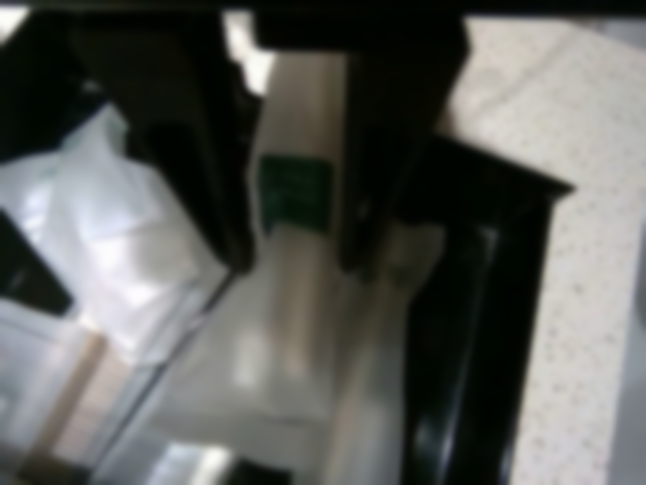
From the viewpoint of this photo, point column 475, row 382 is 169 millimetres away.
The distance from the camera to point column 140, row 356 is 148 millimetres.
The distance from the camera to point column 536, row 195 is 160 millimetres.
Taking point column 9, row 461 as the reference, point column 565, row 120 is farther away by 84 millimetres.
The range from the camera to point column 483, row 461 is 147 millimetres.
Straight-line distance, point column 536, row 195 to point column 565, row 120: 89 millimetres.
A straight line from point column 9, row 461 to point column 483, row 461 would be 152 millimetres long.
